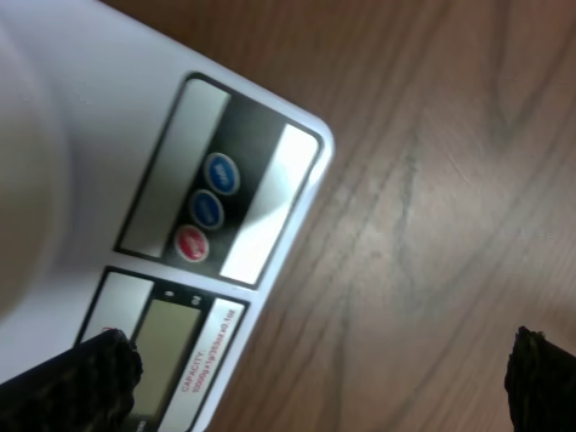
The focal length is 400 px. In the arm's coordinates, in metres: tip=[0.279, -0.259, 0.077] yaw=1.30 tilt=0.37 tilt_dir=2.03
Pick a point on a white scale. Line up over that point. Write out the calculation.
White scale: pixel (153, 199)
Going straight down, the gripper lands at: (276, 265)
Error right in the image ≈ -0.044 m
Error up in the image ≈ 0.030 m
Image right, in the arm's axes = (cos(yaw), sin(yaw)) = (cos(1.30), sin(1.30)) = (0.267, 0.964)
Image up, in the arm's axes = (-sin(yaw), cos(yaw)) = (-0.964, 0.267)
Move = error right × image right + error up × image up = -0.044 × (0.267, 0.964) + 0.030 × (-0.964, 0.267) = (-0.041, -0.034) m
Goal = tip + move = (0.279, -0.259) + (-0.041, -0.034) = (0.238, -0.293) m
Distance to move = √((-0.041)² + (-0.034)²) = 0.053 m
Already lined up (within 0.02 m)? 0.053 ≥ 0.02, so no
